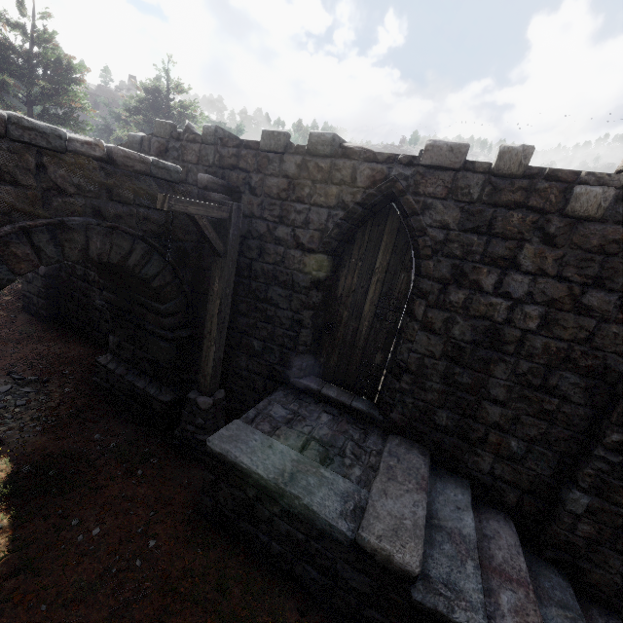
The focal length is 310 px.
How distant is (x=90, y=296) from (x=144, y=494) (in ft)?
20.5

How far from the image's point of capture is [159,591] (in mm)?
3885

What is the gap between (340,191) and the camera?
5.40m

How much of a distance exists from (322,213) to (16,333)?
9.22 metres

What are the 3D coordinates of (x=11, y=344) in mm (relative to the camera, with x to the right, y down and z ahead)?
(-7841, 851, 8133)

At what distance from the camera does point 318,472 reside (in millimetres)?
4465

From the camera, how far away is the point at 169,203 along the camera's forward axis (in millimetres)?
3990

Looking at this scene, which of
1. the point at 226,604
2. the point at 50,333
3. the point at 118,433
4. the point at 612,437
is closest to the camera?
the point at 226,604

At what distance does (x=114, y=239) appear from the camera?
15.3ft

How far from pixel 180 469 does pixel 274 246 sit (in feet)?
14.9

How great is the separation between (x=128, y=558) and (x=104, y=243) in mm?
4344

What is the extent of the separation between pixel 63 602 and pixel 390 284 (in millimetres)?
6119

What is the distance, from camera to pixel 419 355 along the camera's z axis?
17.6ft

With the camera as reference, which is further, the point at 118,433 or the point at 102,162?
the point at 118,433

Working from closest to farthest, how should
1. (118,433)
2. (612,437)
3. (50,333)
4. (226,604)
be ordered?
(226,604)
(612,437)
(118,433)
(50,333)

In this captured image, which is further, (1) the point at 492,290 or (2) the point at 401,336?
(2) the point at 401,336

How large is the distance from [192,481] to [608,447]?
6.36m

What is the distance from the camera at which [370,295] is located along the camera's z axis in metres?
5.87

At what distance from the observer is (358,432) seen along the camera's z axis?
5633 millimetres

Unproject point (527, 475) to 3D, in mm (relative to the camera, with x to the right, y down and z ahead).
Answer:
(3396, 2583, 4906)

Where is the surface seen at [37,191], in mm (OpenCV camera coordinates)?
(-3306, -1450, 3758)

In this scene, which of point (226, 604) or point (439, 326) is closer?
point (226, 604)

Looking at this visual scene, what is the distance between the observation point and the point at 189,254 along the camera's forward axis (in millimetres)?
5984
